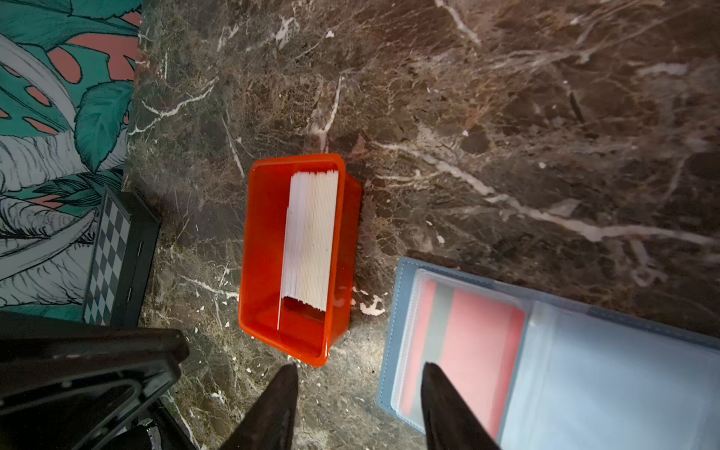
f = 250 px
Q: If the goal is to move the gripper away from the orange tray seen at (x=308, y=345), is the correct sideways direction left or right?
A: right
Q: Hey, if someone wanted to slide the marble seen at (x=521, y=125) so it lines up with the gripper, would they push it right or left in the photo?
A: left
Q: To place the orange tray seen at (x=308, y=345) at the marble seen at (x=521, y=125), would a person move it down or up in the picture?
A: up
